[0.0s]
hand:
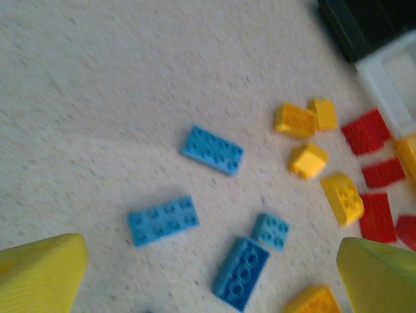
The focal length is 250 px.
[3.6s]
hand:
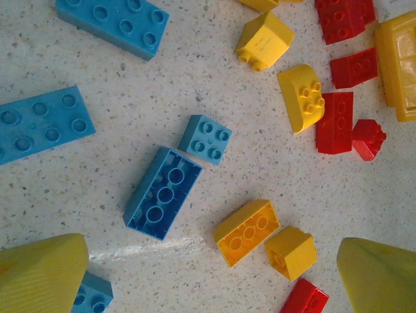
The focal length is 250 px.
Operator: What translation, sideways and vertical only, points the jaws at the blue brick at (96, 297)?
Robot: 0.081 m left, 0.097 m down
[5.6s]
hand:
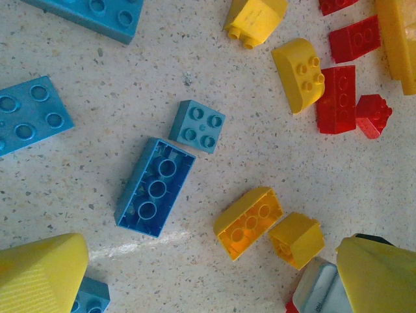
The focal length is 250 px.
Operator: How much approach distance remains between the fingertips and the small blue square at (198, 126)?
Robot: 0.109 m
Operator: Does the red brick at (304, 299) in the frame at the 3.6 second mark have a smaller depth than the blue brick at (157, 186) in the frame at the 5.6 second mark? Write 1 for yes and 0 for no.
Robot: 0
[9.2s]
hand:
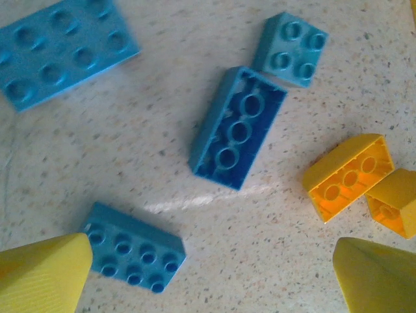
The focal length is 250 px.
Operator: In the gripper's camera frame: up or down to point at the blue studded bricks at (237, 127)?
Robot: up
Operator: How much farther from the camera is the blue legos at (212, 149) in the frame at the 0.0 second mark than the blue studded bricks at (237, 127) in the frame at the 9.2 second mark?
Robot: 0.124 m
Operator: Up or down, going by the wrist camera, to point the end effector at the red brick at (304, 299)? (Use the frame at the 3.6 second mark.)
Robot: down
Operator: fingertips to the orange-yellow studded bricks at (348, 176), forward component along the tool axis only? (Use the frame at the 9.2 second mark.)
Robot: 0.083 m
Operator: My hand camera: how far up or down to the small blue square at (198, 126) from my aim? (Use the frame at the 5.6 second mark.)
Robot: 0.008 m up
